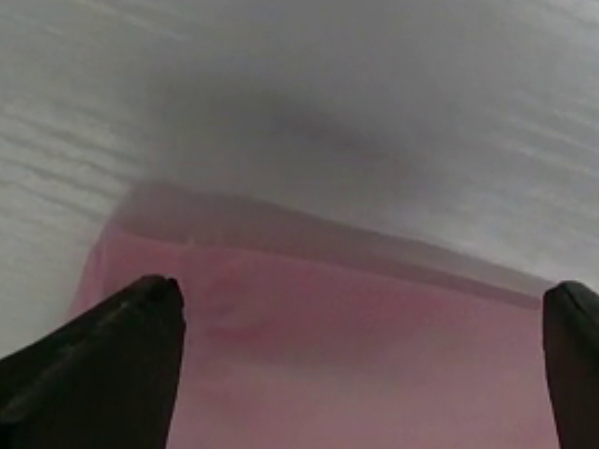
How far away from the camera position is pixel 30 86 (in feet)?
0.543

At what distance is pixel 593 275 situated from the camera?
17.8 centimetres

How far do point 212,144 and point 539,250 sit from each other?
6.9 cm

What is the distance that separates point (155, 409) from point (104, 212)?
0.165ft

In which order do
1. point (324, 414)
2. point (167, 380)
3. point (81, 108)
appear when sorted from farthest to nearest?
1. point (324, 414)
2. point (81, 108)
3. point (167, 380)

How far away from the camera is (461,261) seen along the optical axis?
0.177 m

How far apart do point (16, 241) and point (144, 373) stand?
0.191 ft

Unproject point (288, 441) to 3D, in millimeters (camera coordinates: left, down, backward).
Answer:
(2, 47, -192)

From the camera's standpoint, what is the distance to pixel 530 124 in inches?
6.56

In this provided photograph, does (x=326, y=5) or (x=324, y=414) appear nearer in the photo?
(x=326, y=5)

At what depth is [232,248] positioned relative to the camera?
177mm

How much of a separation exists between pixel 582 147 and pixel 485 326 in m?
0.043

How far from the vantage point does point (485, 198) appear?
0.565 ft

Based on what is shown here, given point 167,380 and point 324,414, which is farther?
point 324,414

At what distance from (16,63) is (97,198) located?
0.094 feet

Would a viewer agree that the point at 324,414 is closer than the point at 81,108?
No

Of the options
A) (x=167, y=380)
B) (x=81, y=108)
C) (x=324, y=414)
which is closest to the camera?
(x=167, y=380)

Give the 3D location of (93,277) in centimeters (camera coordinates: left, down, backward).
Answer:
(4.0, 1.0, -17.9)

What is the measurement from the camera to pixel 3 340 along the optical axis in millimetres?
185

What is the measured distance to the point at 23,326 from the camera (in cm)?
18.3

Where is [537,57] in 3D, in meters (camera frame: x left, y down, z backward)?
(-0.045, -0.032, -0.162)

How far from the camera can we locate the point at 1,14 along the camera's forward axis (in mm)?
161
